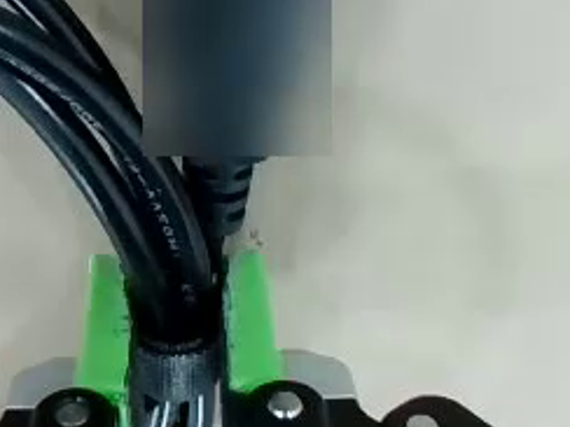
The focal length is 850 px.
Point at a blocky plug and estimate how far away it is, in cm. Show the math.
Pixel: (239, 29)
Edge pixels: (143, 58), (330, 58)
Span in pixels = 330 - 143 = 187 px
Actual span ≈ 2.6 cm
Distance from the camera = focal length * actual span / span in pixels = 850 * 2.6 / 187 = 11.8 cm
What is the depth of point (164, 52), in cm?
11.8
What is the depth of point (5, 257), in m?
0.165
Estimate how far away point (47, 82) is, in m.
0.127
